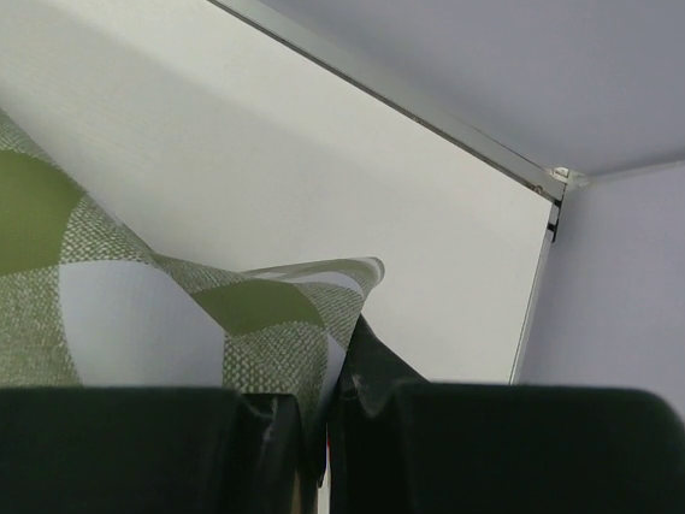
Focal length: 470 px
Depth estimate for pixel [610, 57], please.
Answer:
roughly 13.8 inches
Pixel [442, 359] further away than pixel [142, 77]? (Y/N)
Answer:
Y
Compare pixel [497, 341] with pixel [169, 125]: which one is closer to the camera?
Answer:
pixel [169, 125]
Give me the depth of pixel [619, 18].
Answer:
roughly 12.4 inches
